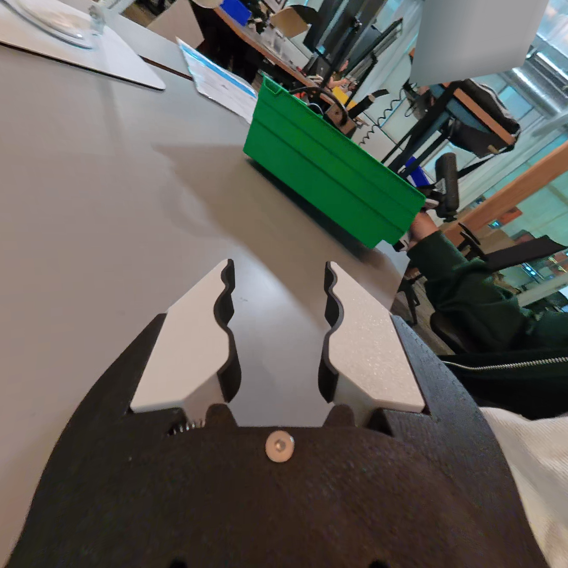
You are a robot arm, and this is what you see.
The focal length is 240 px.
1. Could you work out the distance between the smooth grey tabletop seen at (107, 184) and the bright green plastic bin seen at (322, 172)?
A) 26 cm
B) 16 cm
A)
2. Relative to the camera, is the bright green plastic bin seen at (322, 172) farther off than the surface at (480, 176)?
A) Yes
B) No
B)
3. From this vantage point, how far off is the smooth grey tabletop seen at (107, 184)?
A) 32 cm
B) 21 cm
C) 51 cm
B)
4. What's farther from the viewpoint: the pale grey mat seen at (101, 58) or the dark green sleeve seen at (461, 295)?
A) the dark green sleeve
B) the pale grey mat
A)
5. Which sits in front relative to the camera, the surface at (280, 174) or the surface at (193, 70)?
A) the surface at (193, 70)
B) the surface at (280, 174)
B)
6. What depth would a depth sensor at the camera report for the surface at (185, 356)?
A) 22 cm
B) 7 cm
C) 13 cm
B)
